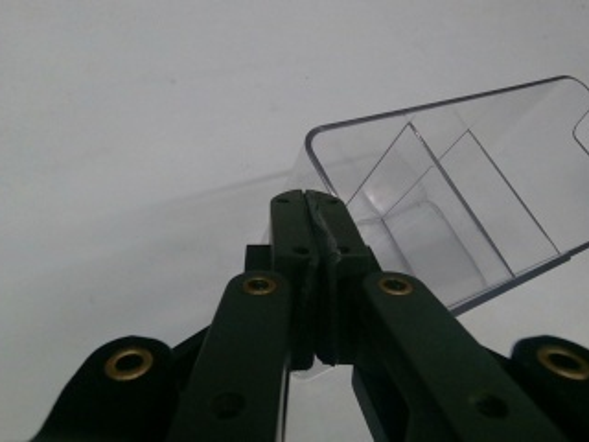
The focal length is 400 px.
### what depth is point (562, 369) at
The camera is 6.1 cm from point (562, 369).

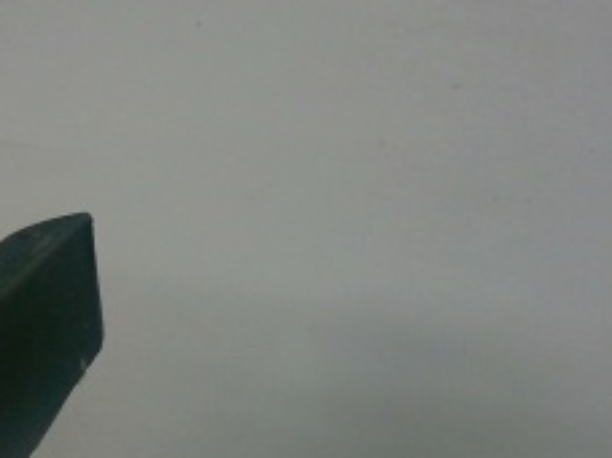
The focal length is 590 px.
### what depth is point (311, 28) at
The camera is 29.7 cm from point (311, 28).

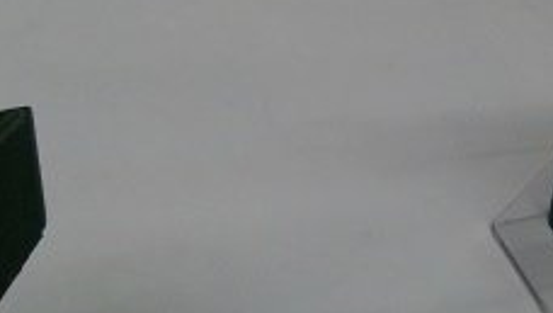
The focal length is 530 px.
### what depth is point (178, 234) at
The camera is 24.5 cm from point (178, 234).

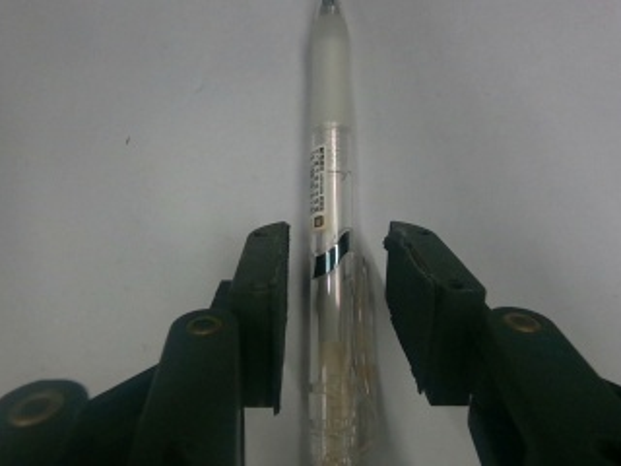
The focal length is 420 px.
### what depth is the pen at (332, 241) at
The camera is 9.1 cm from the pen at (332, 241).

